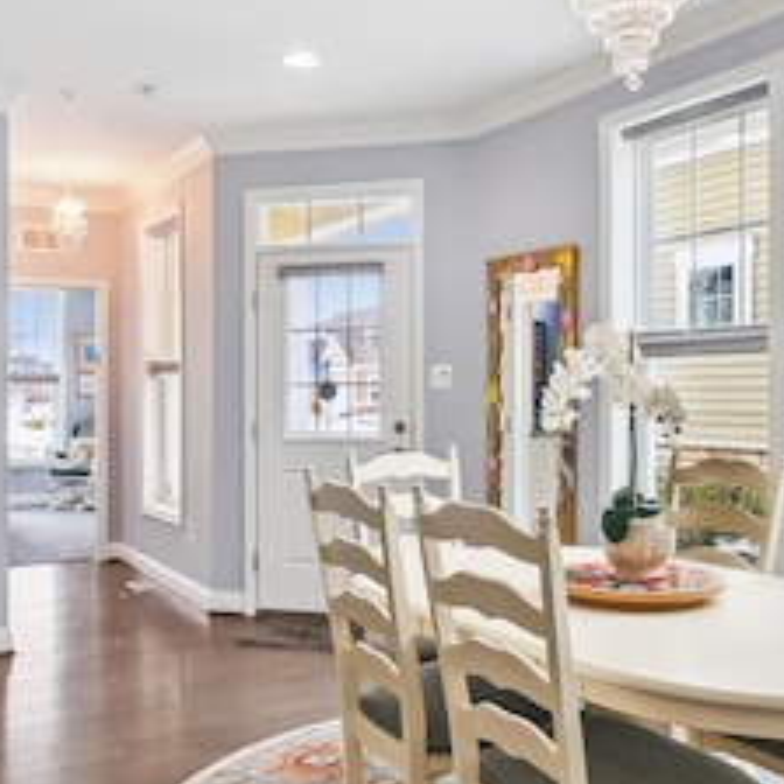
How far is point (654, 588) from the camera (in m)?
2.338
